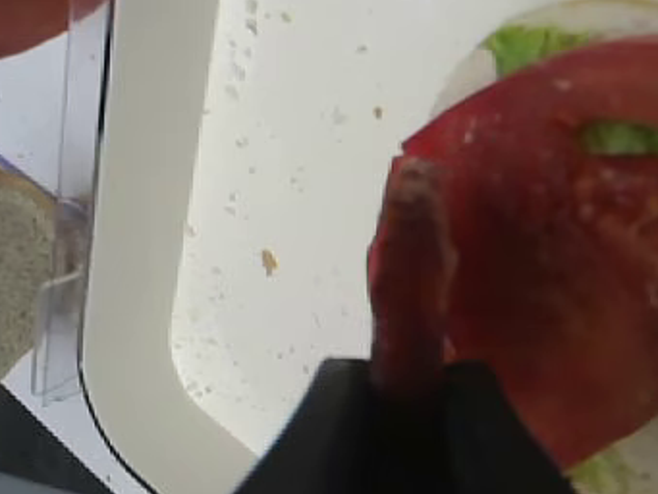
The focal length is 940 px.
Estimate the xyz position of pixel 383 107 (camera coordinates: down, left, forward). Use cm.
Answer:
(-3.1, -1.2, 20.4)

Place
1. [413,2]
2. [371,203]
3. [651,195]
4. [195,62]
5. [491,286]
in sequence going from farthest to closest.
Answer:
[195,62] > [371,203] > [413,2] > [491,286] > [651,195]

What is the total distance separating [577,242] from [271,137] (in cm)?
10.1

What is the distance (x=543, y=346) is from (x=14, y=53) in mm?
153

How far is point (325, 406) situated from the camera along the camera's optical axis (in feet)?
0.342

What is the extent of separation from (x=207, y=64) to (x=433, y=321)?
14.1cm

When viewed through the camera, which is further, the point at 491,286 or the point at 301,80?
the point at 301,80

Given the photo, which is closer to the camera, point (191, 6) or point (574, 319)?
point (574, 319)

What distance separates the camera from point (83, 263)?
258 mm

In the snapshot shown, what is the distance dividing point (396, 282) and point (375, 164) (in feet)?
0.322

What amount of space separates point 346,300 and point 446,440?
0.421ft

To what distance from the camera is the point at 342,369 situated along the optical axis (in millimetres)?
115

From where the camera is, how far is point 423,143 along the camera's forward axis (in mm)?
169

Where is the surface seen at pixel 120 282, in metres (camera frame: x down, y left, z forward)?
(0.009, 0.056, 0.264)

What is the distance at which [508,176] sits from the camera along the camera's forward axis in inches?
6.14

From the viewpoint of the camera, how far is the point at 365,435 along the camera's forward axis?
0.104 meters

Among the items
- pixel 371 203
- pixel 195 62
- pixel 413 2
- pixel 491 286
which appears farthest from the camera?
pixel 195 62

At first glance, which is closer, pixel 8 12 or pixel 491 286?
pixel 491 286

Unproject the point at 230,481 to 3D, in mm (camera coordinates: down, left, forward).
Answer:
(64, 27, 270)

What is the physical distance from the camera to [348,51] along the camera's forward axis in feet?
0.676

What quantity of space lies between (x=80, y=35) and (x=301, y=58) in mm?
54

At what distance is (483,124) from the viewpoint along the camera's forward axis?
15.8 centimetres

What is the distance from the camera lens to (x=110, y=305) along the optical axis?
0.877 ft
